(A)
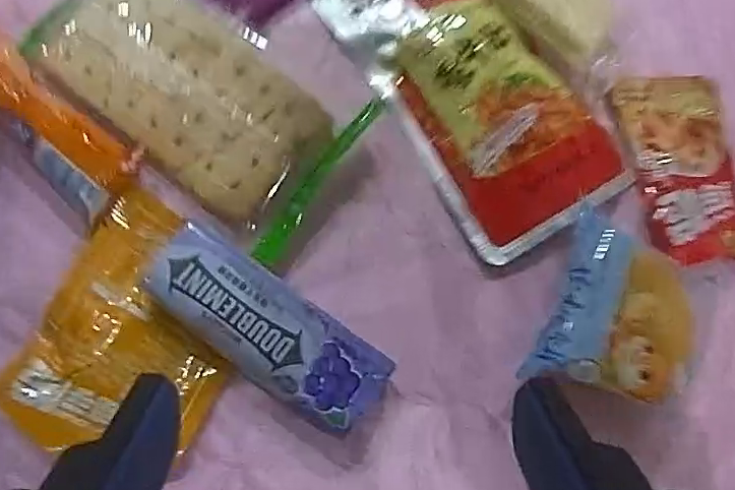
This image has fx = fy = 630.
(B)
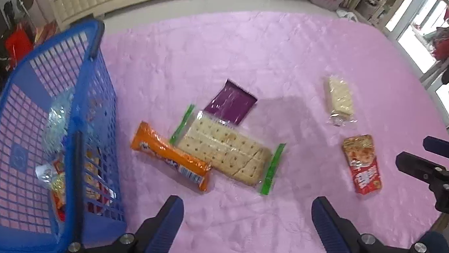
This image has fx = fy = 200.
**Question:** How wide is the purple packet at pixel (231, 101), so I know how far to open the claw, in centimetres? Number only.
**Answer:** 5.3

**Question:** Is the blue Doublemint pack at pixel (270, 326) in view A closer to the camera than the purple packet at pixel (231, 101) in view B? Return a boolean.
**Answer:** True

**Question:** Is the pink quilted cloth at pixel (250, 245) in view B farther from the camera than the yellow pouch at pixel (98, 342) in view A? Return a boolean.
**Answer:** True

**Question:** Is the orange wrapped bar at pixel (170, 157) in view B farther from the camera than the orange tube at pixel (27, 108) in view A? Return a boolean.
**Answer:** True

